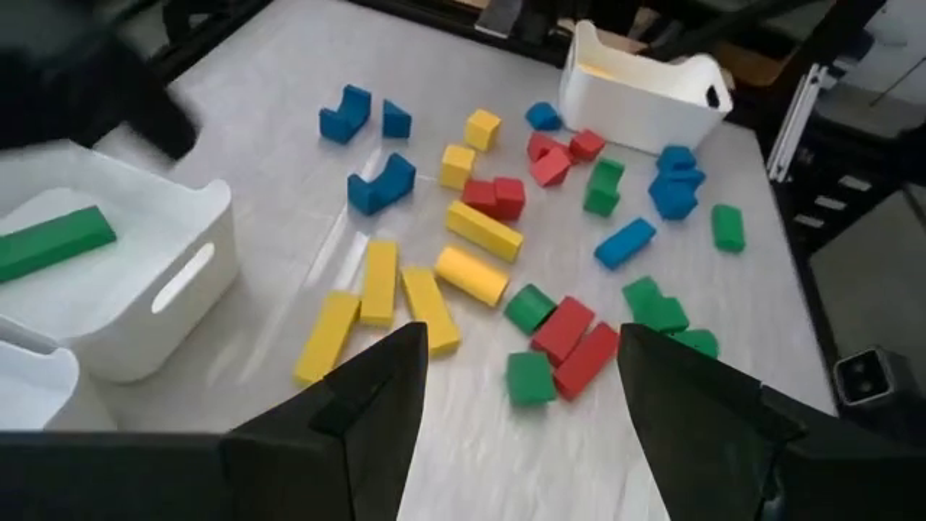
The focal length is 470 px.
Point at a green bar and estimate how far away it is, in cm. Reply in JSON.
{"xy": [54, 240], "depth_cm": 34.3}
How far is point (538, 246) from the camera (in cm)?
46.4
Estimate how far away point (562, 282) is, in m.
0.44
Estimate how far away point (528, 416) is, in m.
0.35
